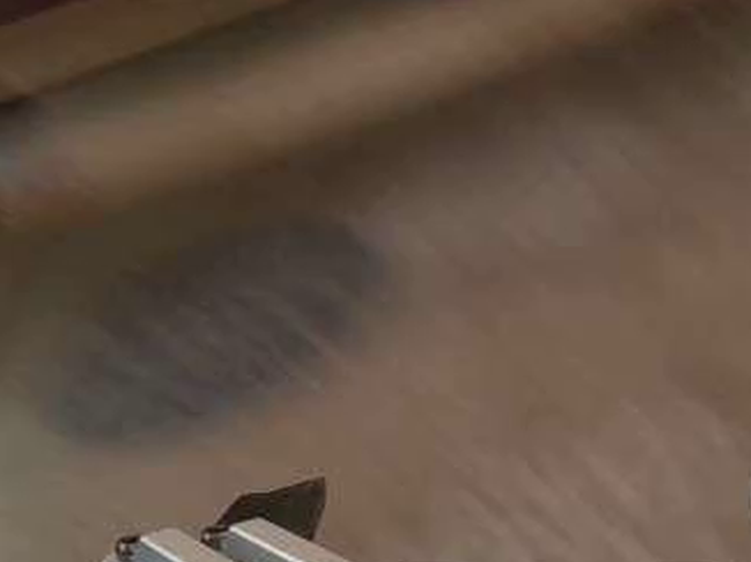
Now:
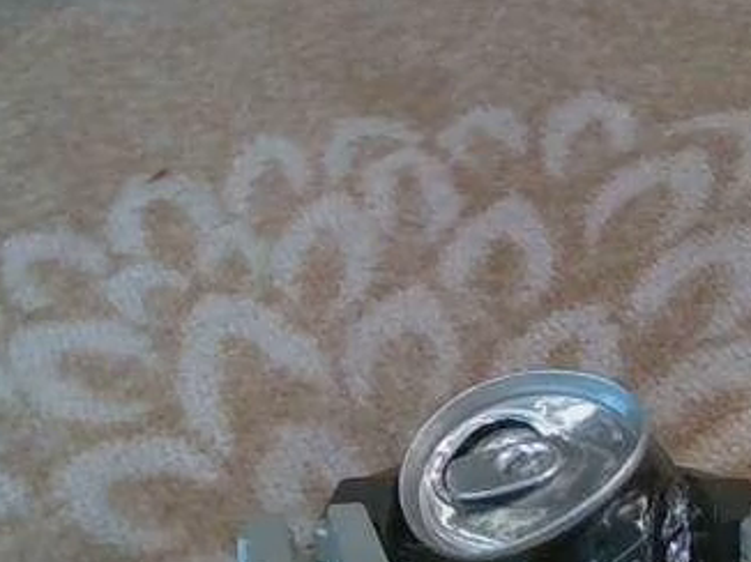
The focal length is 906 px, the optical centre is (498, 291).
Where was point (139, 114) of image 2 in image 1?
[524, 343]
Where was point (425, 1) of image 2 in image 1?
[705, 272]
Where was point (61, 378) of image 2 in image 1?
[485, 511]
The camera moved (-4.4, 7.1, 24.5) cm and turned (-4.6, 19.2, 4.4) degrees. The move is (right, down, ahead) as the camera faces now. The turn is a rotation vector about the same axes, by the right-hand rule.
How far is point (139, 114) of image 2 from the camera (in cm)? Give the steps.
In image 1: (524, 343)
Lens distortion: small
Without the rotation = (524, 343) rotated by (4.6, -19.2, -4.4) degrees = (213, 280)
Disparity in y = 280 - 114 = 166 px
Pixels from centre = 280 - 291 = -11 px
Depth = (focal length × move down - pixels from centre × move ahead) / disparity = (906 × 7.1 - (-11) × 24.5) / 166 = (6432.6 - (-269.5)) / 166 = 6702.1 / 166 = 40.4 cm
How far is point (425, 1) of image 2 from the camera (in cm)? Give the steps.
In image 1: (705, 272)
Lens distortion: small
Without the rotation = (705, 272) rotated by (4.6, -19.2, -4.4) degrees = (393, 195)
Disparity in y = 195 - 1 = 194 px
Pixels from centre = 195 - 291 = -96 px
Depth = (focal length × move down - pixels from centre × move ahead) / disparity = (906 × 7.1 - (-96) × 24.5) / 194 = (6432.6 - (-2352)) / 194 = 8784.6 / 194 = 45.3 cm
